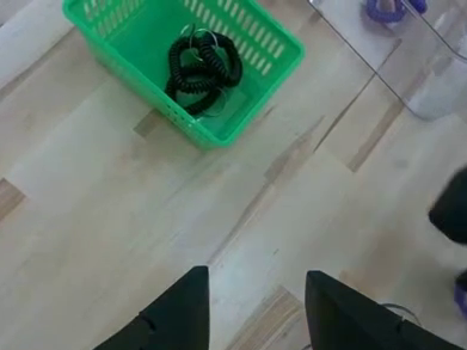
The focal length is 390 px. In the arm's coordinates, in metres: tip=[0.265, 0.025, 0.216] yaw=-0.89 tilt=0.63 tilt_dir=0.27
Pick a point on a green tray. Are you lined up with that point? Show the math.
Green tray: at (130, 29)
Where the gripper would land if lowered straight down: (164, 298)
Gap right in the image ≈ -0.042 m
Gap up in the image ≈ 0.236 m
Image right, in the arm's axes = (cos(yaw), sin(yaw)) = (cos(-0.89), sin(-0.89)) = (0.629, -0.777)
Image up, in the arm's axes = (-sin(yaw), cos(yaw)) = (0.777, 0.629)
Move = gap right × image right + gap up × image up = -0.042 × (0.629, -0.777) + 0.236 × (0.777, 0.629) = (0.157, 0.181) m
Target = tip + move = (0.265, 0.025) + (0.157, 0.181) = (0.422, 0.206) m
Length of the move = √(0.157² + 0.181²) = 0.240 m
Lined up (within 0.02 m)? 0.240 ≥ 0.02, so no
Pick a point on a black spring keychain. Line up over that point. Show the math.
Black spring keychain: at (198, 78)
Where the gripper would land if lowered straight down: (164, 298)
Gap right in the image ≈ 0.020 m
Gap up in the image ≈ 0.191 m
Image right, in the arm's axes = (cos(yaw), sin(yaw)) = (cos(-0.89), sin(-0.89)) = (0.629, -0.777)
Image up, in the arm's axes = (-sin(yaw), cos(yaw)) = (0.777, 0.629)
Move = gap right × image right + gap up × image up = 0.020 × (0.629, -0.777) + 0.191 × (0.777, 0.629) = (0.161, 0.105) m
Target = tip + move = (0.265, 0.025) + (0.161, 0.105) = (0.426, 0.130) m
Length of the move = √(0.161² + 0.105²) = 0.192 m
Lined up before the move (within 0.02 m)? 0.192 ≥ 0.02, so no
